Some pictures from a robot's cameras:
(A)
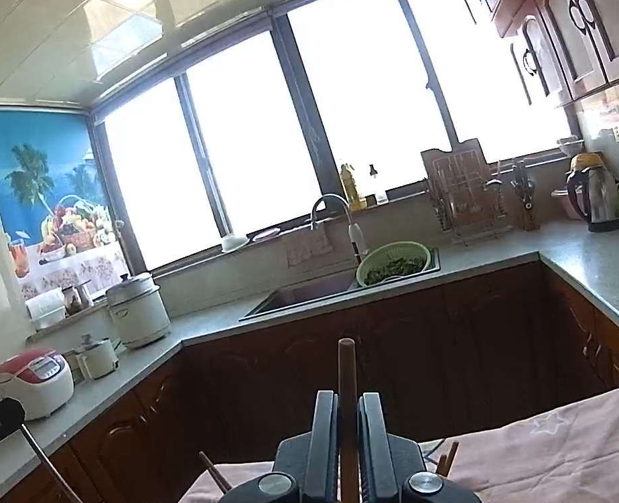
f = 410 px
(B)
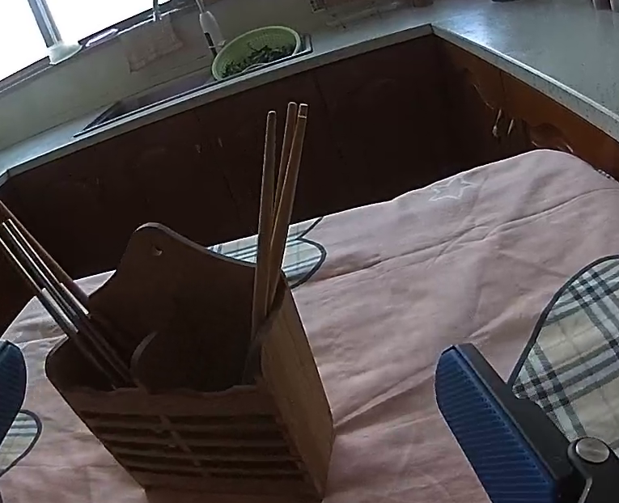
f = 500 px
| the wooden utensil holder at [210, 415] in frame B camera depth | 26 cm |
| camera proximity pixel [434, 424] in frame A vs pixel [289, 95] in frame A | pixel [434, 424] in frame A |
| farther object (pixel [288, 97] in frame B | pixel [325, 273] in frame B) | pixel [288, 97] in frame B |
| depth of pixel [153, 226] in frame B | 28 cm |
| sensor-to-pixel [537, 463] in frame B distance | 7 cm |
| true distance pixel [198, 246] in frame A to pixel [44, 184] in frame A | 101 cm |
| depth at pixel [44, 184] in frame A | 192 cm |
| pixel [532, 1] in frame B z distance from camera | 110 cm |
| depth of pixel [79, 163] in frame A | 221 cm |
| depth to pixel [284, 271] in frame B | 53 cm |
